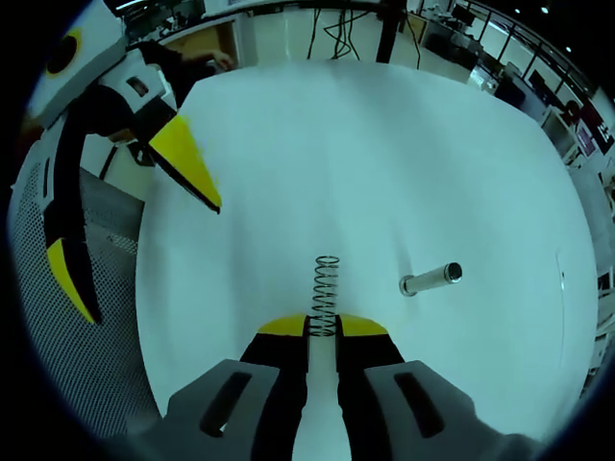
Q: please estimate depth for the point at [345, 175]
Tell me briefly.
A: 17.6 cm from the camera.
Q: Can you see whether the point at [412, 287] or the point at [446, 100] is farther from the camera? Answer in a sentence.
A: The point at [446, 100] is the more distant one.
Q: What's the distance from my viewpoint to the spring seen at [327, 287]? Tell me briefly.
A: 13.8 cm or so.
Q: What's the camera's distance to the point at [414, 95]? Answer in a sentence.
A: The depth is 24.9 cm.
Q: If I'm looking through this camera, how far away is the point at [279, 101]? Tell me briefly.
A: 22.2 cm from the camera.
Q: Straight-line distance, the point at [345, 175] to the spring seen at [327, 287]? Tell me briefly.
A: Approximately 9.8 cm.
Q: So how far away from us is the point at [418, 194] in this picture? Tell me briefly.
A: Depth: 17.2 cm.
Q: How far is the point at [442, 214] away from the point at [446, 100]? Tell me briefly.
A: Just about 26.4 cm.
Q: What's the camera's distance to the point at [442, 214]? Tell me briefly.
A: Maybe 16.4 cm.
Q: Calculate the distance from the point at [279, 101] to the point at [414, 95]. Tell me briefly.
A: Close to 21.3 cm.
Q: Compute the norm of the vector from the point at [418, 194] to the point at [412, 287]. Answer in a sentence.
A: It's about 9.0 cm.
